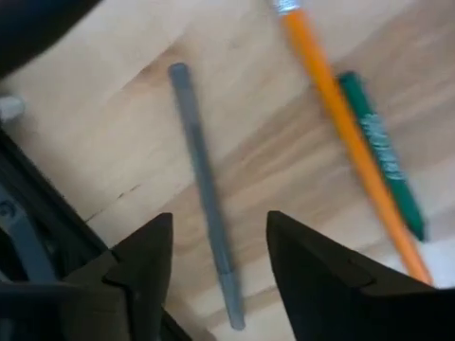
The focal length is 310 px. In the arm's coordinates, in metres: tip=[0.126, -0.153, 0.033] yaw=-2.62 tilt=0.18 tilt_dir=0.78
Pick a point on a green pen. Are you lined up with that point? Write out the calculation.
Green pen: pixel (381, 156)
Going straight down, the gripper lands at: (231, 172)
Gap right in the picture ~ 0.067 m
Gap up in the picture ~ 0.014 m
Picture right, in the arm's axes = (cos(yaw), sin(yaw)) = (cos(-2.62), sin(-2.62)) = (-0.867, -0.498)
Picture up, in the arm's axes = (-sin(yaw), cos(yaw)) = (0.498, -0.867)
Move = gap right * picture right + gap up * picture up = 0.067 * (-0.867, -0.498) + 0.014 * (0.498, -0.867) = (-0.051, -0.046) m
New position = tip + move = (0.126, -0.153) + (-0.051, -0.046) = (0.075, -0.199) m
Length of the move = sqrt((-0.051)**2 + (-0.046)**2) = 0.069 m
Lined up (within 0.02 m)? 0.069 >= 0.02, so no
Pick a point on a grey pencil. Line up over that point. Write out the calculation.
Grey pencil: pixel (206, 190)
Going straight down, the gripper lands at: (231, 172)
Gap right in the picture ~ -0.014 m
Gap up in the picture ~ -0.012 m
Picture right, in the arm's axes = (cos(yaw), sin(yaw)) = (cos(-2.62), sin(-2.62)) = (-0.867, -0.498)
Picture up, in the arm's axes = (-sin(yaw), cos(yaw)) = (0.498, -0.867)
Move = gap right * picture right + gap up * picture up = -0.014 * (-0.867, -0.498) + (-0.012) * (0.498, -0.867) = (0.006, 0.017) m
New position = tip + move = (0.126, -0.153) + (0.006, 0.017) = (0.132, -0.136) m
Length of the move = sqrt(0.006**2 + 0.017**2) = 0.018 m
Lined up before the move (within 0.02 m)? 0.018 < 0.02, so yes
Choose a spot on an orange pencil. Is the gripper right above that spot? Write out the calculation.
Orange pencil: pixel (334, 105)
Going straight down, the gripper lands at: (231, 172)
Gap right in the picture ~ 0.043 m
Gap up in the picture ~ 0.036 m
Picture right, in the arm's axes = (cos(yaw), sin(yaw)) = (cos(-2.62), sin(-2.62)) = (-0.867, -0.498)
Picture up, in the arm's axes = (-sin(yaw), cos(yaw)) = (0.498, -0.867)
Move = gap right * picture right + gap up * picture up = 0.043 * (-0.867, -0.498) + 0.036 * (0.498, -0.867) = (-0.019, -0.053) m
New position = tip + move = (0.126, -0.153) + (-0.019, -0.053) = (0.107, -0.206) m
Length of the move = sqrt((-0.019)**2 + (-0.053)**2) = 0.056 m
Lined up (within 0.02 m)? 0.056 >= 0.02, so no
